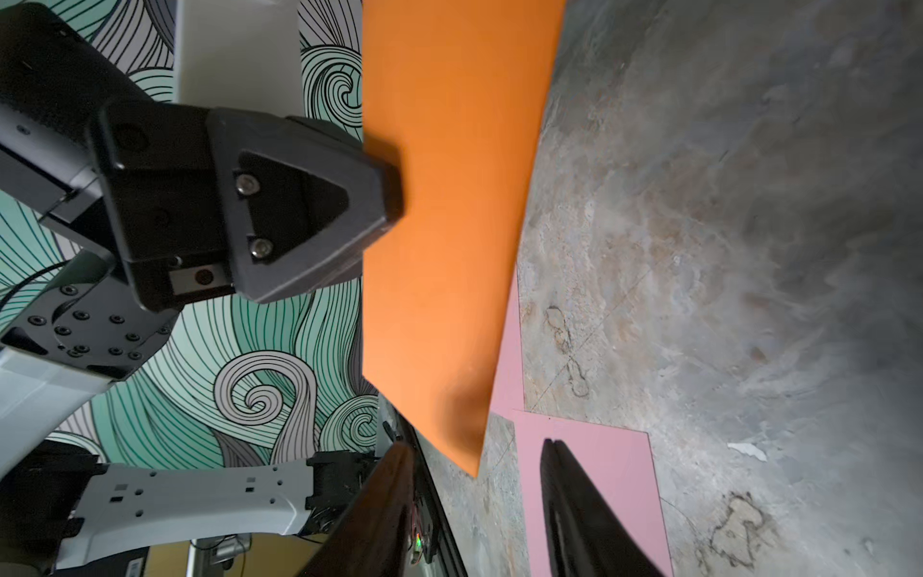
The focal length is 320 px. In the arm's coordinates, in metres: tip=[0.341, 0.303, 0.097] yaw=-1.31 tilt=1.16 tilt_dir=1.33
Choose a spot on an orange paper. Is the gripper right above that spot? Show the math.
Orange paper: pixel (456, 61)
Going straight down, the gripper lands at: (477, 468)
Offset right in the picture ≈ 0.015 m (measured in the arm's xy plane; from this camera angle, the point appears left of the landing spot)
Offset up in the picture ≈ 0.098 m
Picture right, in the arm's axes = (cos(yaw), sin(yaw)) = (cos(-1.31), sin(-1.31)) = (0.258, -0.966)
Picture up, in the arm's axes = (-sin(yaw), cos(yaw)) = (0.966, 0.258)
Move = offset right · picture right + offset up · picture up = 0.015 · (0.258, -0.966) + 0.098 · (0.966, 0.258) = (0.099, 0.011) m
Target = tip + move = (0.341, 0.303) + (0.099, 0.011) = (0.440, 0.314) m
Length of the move = √(0.099² + 0.011²) = 0.100 m
Lined up (within 0.02 m)? 0.100 ≥ 0.02, so no
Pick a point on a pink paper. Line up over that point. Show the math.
Pink paper: pixel (610, 451)
Going straight down, the gripper lands at: (477, 468)
Offset right in the picture ≈ -0.032 m (measured in the arm's xy plane; from this camera angle, the point appears right of the landing spot)
Offset up in the picture ≈ -0.029 m (measured in the arm's xy plane; from this camera angle, the point appears above the landing spot)
Picture right, in the arm's axes = (cos(yaw), sin(yaw)) = (cos(-1.31), sin(-1.31)) = (0.258, -0.966)
Picture up, in the arm's axes = (-sin(yaw), cos(yaw)) = (0.966, 0.258)
Move = offset right · picture right + offset up · picture up = -0.032 · (0.258, -0.966) + (-0.029) · (0.966, 0.258) = (-0.036, 0.023) m
Target = tip + move = (0.341, 0.303) + (-0.036, 0.023) = (0.305, 0.326) m
Length of the move = √((-0.036)² + 0.023²) = 0.043 m
Lined up before the move (within 0.02 m)? 0.043 ≥ 0.02, so no
